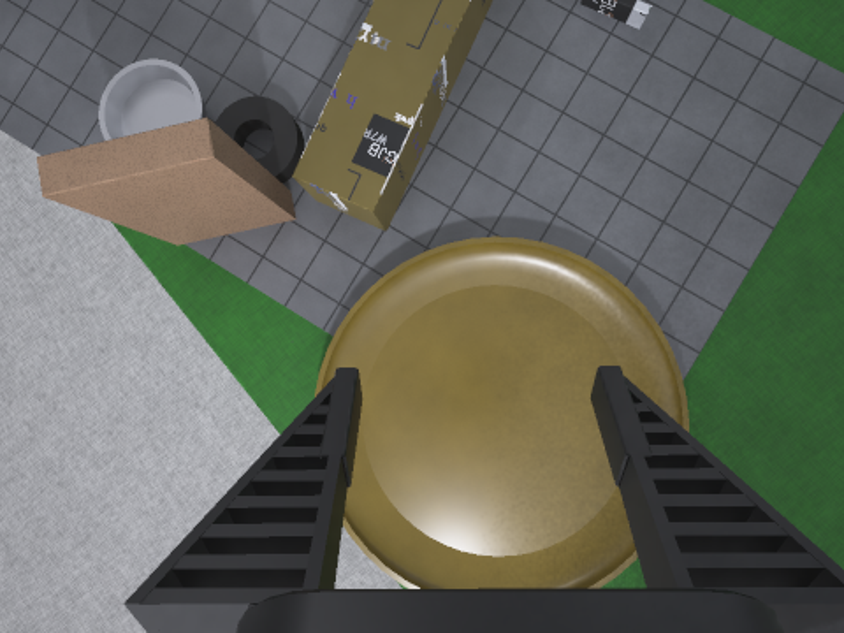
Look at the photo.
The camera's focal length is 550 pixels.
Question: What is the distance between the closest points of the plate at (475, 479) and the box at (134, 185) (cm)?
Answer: about 8.6 cm

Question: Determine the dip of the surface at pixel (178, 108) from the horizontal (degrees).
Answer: about 0 degrees

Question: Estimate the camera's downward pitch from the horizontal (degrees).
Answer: about 84 degrees

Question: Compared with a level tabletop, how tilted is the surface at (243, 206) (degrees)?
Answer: about 90 degrees

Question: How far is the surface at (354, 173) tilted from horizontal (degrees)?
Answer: about 0 degrees

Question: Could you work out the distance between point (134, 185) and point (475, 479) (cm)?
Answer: about 30.1 cm

